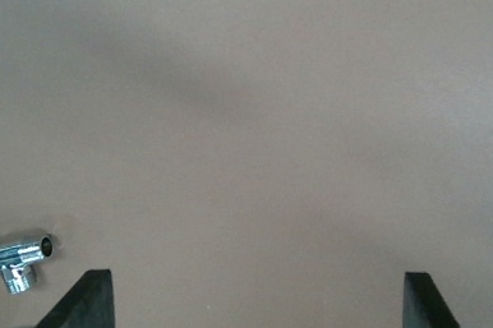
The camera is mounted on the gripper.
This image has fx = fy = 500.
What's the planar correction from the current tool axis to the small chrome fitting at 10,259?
Aligning the claw with the small chrome fitting at 10,259 in gripper coordinates takes 7.5 inches to the left and 2.4 inches down.
